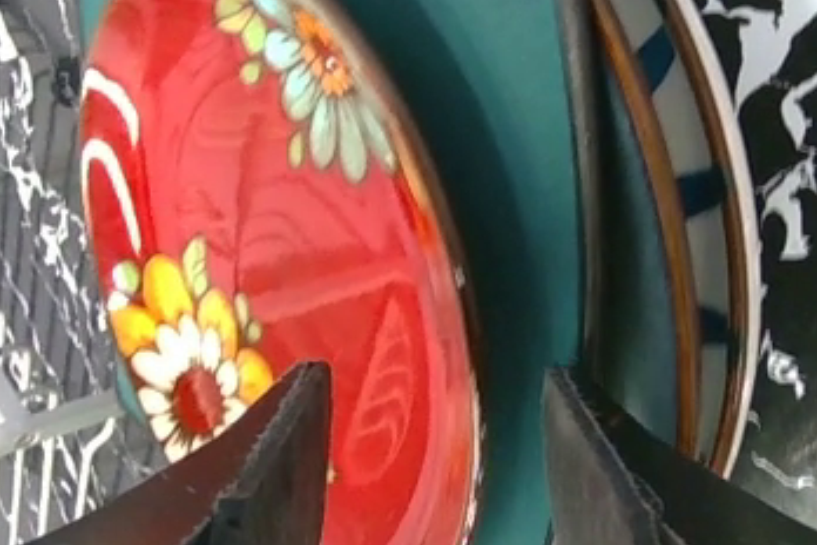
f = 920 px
Along the gripper's pointing direction, the red plate at x=273, y=229 lies ahead of the fingertips by 5.9 cm.
The forward distance from the fingertips along the approach axis to the striped plate at x=684, y=163 is 1.9 cm.
For alignment with the red plate at x=273, y=229, the direction of travel is left.
For alignment with the striped plate at x=684, y=163, the direction of travel is right.
